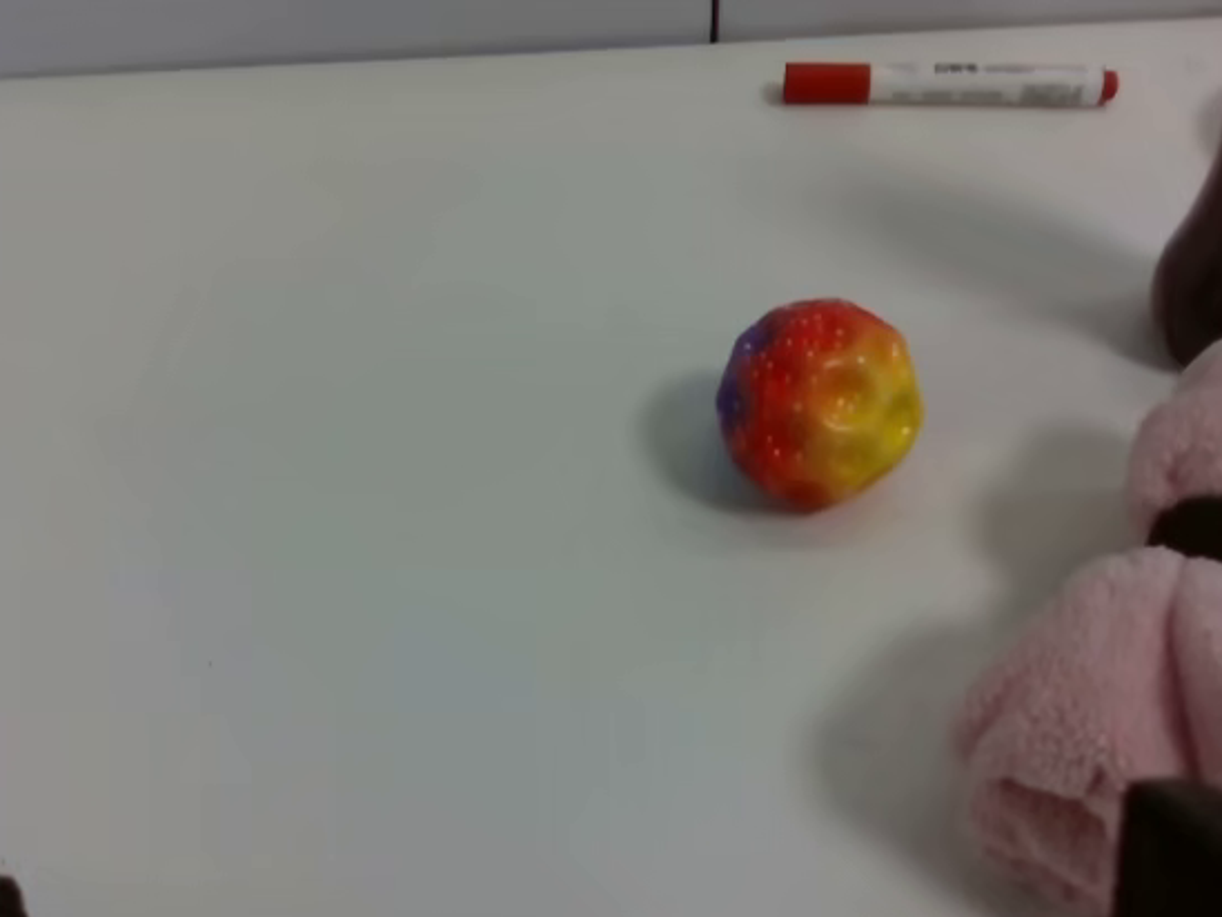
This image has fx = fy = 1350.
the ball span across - 6.5 cm
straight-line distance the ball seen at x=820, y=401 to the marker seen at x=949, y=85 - 26.0 cm
